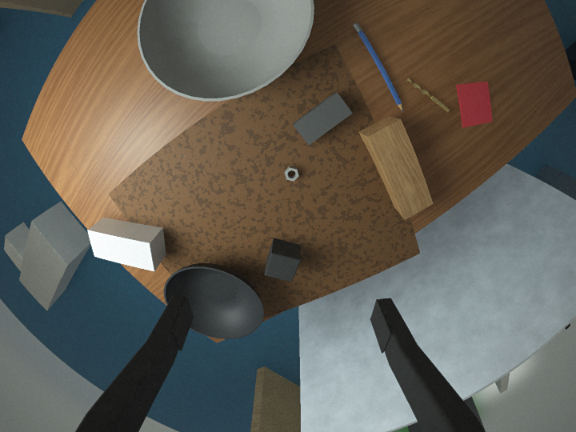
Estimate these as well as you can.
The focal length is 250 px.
Please state the horizontal and vertical adjustment that aligns the gripper's axis with the pencil. Tell me briefly. Just 0.113 meters right and 0.136 meters up.
Report fingertip-to-block @ 398,166 range. Tell me briefly. Estimated at 0.242 meters.
how far r the fingers from the point at 301,154
Tell me briefly. Something like 0.246 meters.
Still short of the block @ 282,260 after the jaws advance 0.4 meters straight ahead? (yes/no) No.
What planar move lines the claw up with the bowl @ 222,44, no forward motion? Answer in a sentence. Go 0.073 meters left and 0.159 meters up.
